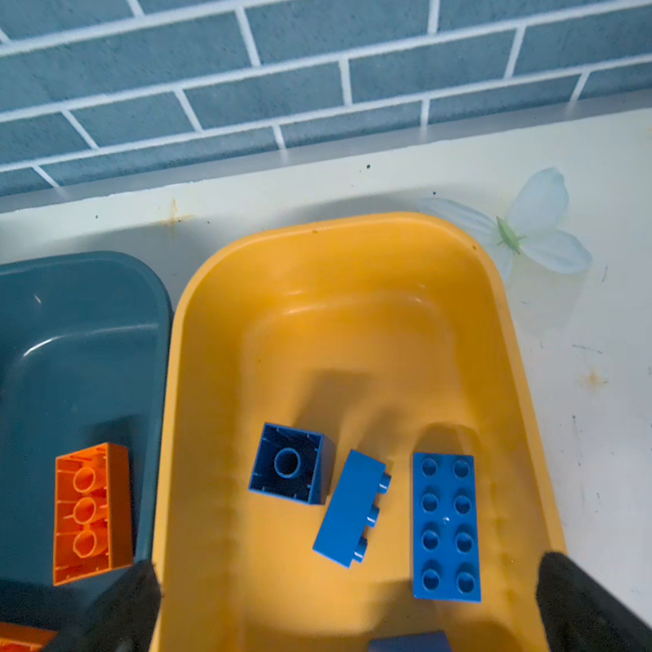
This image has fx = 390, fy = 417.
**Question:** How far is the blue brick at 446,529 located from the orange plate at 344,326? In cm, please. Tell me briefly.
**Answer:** Straight line: 12.6 centimeters.

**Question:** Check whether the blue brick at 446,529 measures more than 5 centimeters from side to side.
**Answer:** no

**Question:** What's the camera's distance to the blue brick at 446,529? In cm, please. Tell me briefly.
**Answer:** Roughly 19.1 centimeters.

